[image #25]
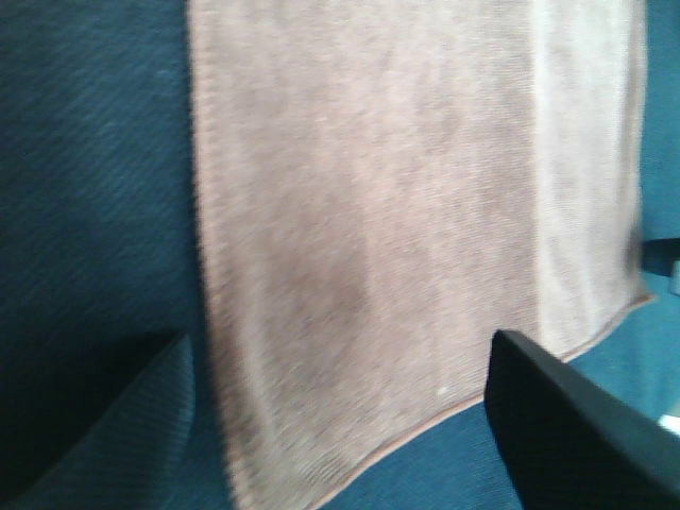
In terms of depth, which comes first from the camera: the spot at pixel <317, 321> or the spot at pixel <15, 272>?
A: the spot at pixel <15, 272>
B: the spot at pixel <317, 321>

A

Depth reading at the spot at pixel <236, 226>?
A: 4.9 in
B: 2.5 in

A

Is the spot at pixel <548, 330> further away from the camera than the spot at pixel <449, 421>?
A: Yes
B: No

A

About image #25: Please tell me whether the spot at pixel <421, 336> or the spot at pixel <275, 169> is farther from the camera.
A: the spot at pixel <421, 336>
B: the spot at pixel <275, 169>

A

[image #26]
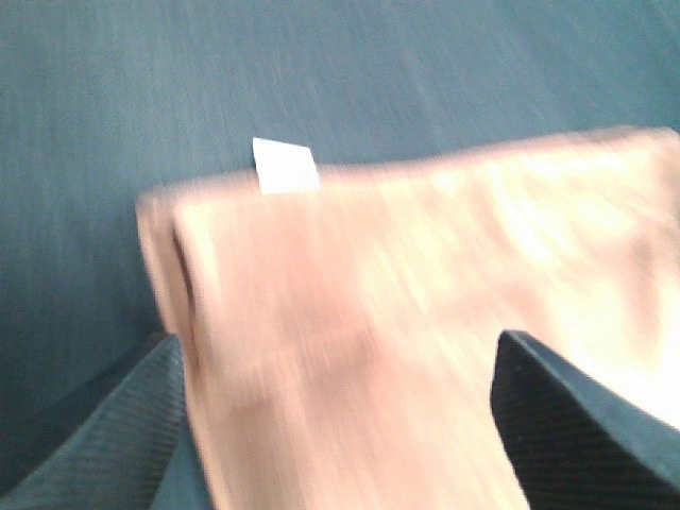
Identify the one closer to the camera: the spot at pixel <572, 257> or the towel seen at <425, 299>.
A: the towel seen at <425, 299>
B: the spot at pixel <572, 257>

A

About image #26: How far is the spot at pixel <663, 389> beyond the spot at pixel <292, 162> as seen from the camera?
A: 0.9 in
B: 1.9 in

B

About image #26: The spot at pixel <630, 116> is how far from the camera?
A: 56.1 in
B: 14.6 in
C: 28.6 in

B

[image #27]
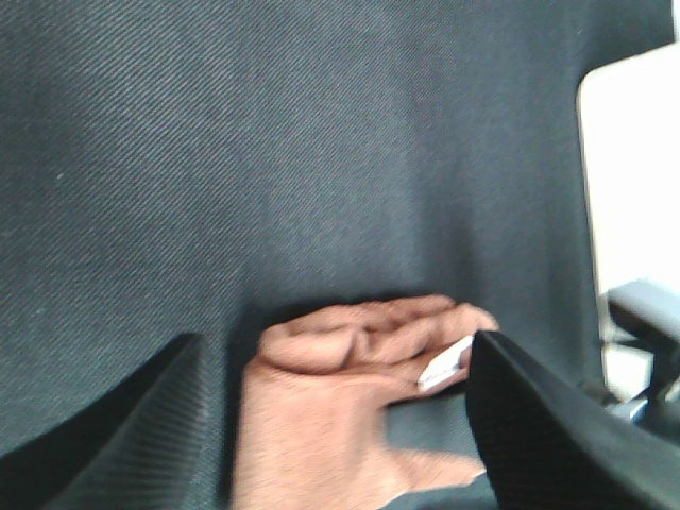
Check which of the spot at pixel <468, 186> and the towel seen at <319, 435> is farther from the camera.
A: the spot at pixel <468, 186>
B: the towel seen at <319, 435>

A

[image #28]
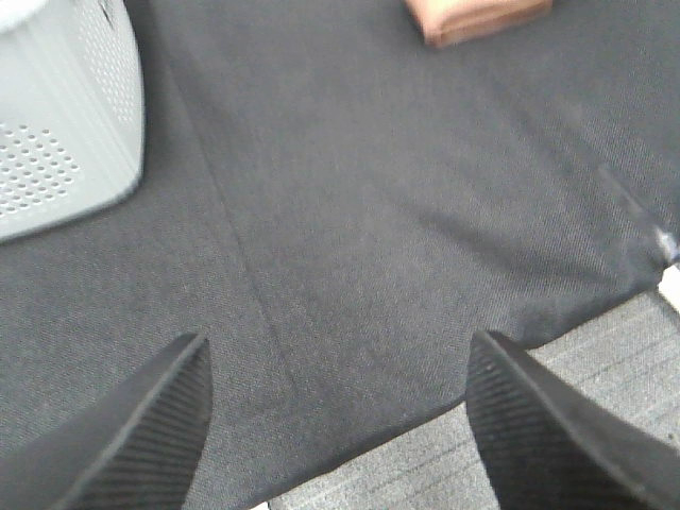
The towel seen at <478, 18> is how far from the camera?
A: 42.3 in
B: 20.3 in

B

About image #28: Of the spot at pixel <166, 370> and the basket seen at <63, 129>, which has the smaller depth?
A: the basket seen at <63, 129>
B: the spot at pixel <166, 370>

B

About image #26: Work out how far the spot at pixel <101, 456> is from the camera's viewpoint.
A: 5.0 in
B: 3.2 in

B

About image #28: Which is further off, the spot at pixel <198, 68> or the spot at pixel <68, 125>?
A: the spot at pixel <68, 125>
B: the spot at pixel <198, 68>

B

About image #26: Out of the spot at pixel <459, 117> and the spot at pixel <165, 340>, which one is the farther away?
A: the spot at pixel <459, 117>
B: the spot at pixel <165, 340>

A

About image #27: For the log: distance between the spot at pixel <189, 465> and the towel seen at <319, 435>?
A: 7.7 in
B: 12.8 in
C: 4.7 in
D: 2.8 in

C

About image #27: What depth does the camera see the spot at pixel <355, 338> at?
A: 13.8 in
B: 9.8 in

B

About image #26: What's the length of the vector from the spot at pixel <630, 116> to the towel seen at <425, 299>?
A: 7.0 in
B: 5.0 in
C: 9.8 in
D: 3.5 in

C

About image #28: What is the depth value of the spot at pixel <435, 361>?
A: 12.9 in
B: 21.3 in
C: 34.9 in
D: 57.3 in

A

